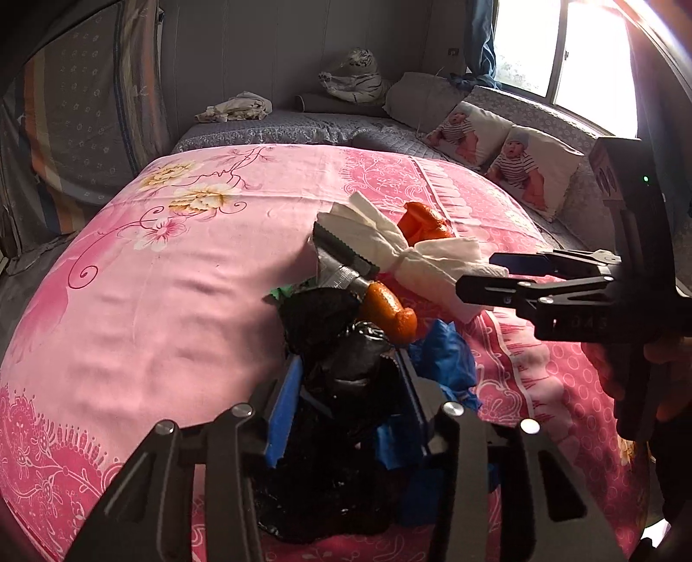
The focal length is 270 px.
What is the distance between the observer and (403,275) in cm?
20.4

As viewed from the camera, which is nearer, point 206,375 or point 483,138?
point 206,375

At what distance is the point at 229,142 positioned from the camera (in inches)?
41.64

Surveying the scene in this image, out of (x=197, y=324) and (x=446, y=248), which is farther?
(x=446, y=248)

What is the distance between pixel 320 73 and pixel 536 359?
2190 mm

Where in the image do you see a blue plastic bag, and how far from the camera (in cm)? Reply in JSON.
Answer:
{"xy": [445, 354], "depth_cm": 12.8}

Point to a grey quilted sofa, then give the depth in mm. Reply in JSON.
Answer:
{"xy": [302, 125], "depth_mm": 1196}

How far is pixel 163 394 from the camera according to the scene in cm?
12.5

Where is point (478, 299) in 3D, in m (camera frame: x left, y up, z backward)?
(-0.084, -0.003, -0.155)

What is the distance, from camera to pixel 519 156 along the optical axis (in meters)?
0.848

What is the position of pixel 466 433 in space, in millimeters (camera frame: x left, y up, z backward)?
(-34, -40, -62)

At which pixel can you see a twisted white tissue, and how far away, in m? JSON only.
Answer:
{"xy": [405, 255], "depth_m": 0.203}

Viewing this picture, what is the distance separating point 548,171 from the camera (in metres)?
0.760

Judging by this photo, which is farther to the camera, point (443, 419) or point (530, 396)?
point (530, 396)

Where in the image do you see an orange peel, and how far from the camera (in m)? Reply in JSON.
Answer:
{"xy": [389, 311], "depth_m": 0.159}

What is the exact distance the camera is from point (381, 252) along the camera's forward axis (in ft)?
0.665

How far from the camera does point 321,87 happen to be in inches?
65.62

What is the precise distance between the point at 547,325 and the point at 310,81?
90.90 inches

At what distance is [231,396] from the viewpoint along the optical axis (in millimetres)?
135

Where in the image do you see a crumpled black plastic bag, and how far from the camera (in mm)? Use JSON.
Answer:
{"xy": [341, 368], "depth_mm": 112}

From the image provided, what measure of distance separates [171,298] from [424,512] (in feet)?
0.722

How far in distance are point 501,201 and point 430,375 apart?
1.269 ft

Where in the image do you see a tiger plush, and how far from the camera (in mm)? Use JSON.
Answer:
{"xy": [354, 81], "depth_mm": 1592}
